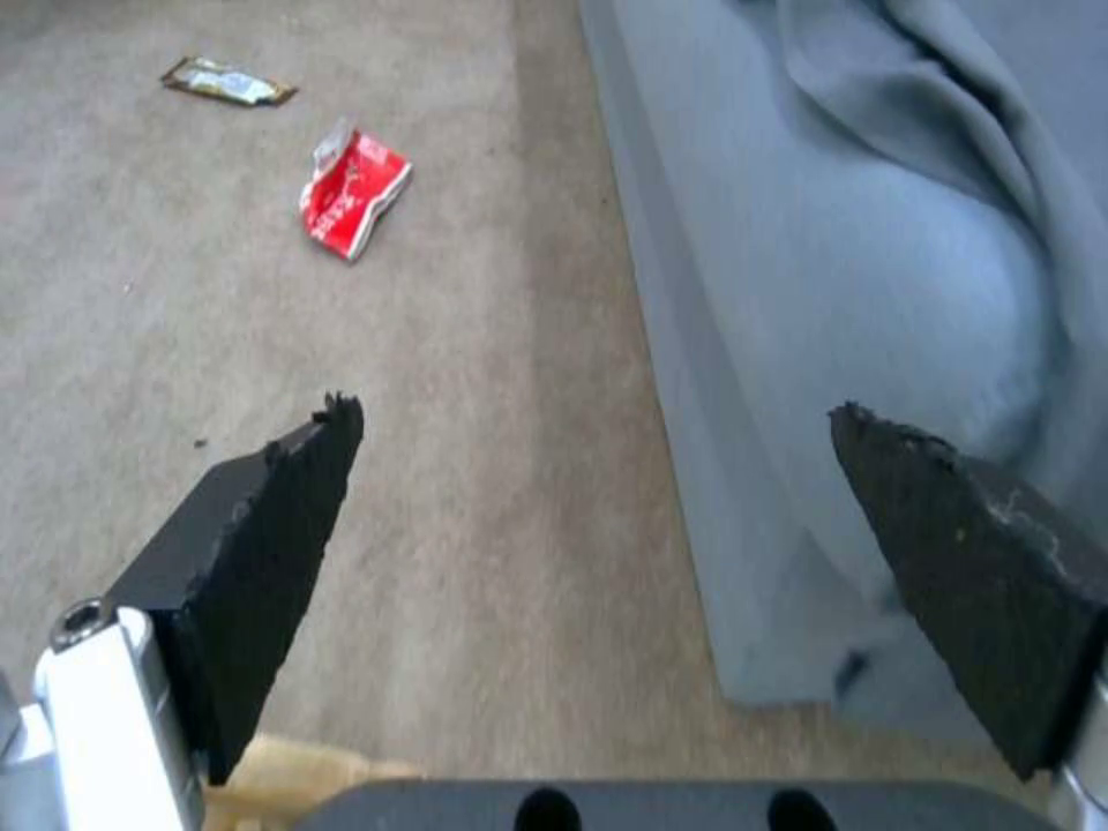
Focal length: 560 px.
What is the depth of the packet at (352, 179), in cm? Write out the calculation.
True size ≈ 15.3 cm
Opposite edges: (313, 239), (378, 141)
Size in the image = √((378 − 313)² + (239 − 141)²) = 118 px
Depth = focal length × true size / size in the image = 560 × 15.3 / 118 = 72.6 cm
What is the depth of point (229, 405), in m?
0.537
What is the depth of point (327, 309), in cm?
61.3
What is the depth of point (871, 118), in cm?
18.4
